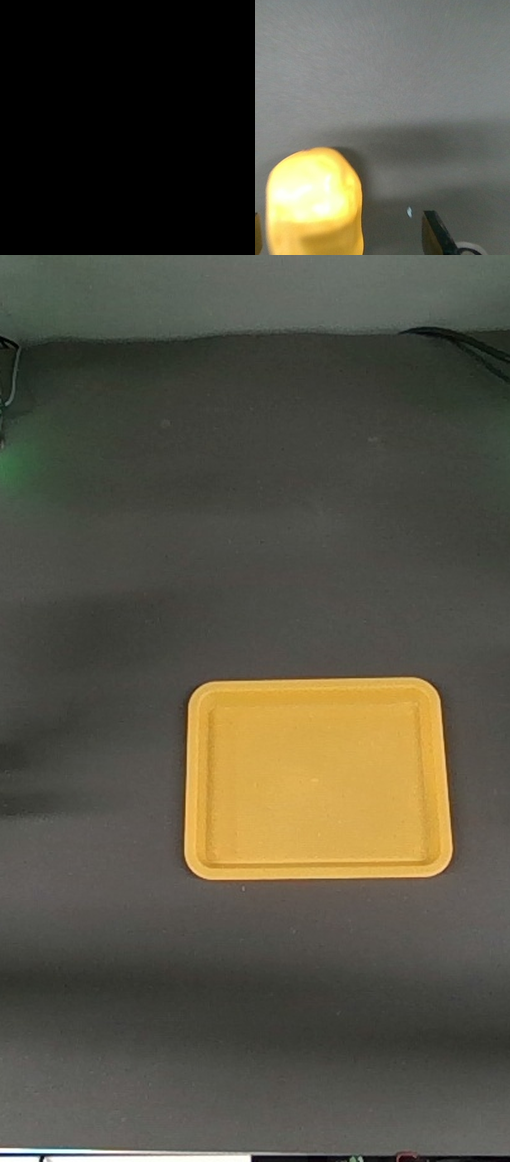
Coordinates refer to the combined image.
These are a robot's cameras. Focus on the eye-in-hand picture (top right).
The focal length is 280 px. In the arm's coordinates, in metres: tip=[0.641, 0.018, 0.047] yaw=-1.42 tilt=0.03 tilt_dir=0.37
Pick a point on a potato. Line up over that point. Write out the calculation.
Potato: at (315, 216)
Where the gripper would land: (342, 230)
Error right in the image: about -0.014 m
Error up in the image: about 0.011 m
Image right, in the arm's axes = (cos(yaw), sin(yaw)) = (cos(-1.42), sin(-1.42)) = (0.150, -0.989)
Image up, in the arm's axes = (-sin(yaw), cos(yaw)) = (0.989, 0.150)
Move = error right * image right + error up * image up = -0.014 * (0.150, -0.989) + 0.011 * (0.989, 0.150) = (0.009, 0.015) m
Target = tip + move = (0.641, 0.018) + (0.009, 0.015) = (0.650, 0.033) m
Length of the move = sqrt(0.009^2 + 0.015^2) = 0.017 m
Lined up before moving (within 0.02 m)? 0.017 < 0.02, so yes
